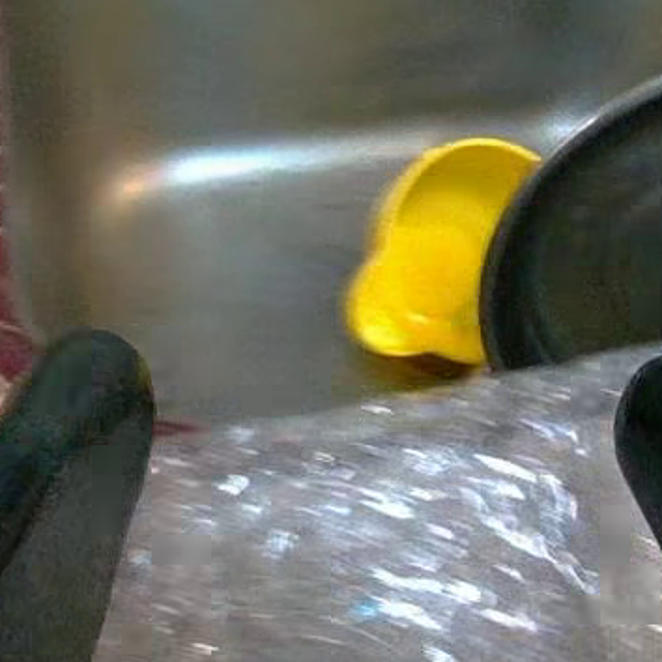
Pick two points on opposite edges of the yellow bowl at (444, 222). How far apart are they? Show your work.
Real size ≈ 10.5 cm
Edge pixels: (408, 355), (468, 138)
Apparent size = √((468 − 408)² + (355 − 138)²) = 225 px
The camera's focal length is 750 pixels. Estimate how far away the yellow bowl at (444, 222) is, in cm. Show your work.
Distance = focal length × real size ÷ apparent size = 750 × 10.5 ÷ 225 = 35.0 cm
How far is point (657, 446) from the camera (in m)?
0.093
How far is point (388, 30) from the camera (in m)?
0.417
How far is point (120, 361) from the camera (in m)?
0.092
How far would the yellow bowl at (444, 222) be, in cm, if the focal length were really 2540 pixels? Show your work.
Distance = focal length × real size ÷ apparent size = 2540 × 10.5 ÷ 225 = 118.5 cm
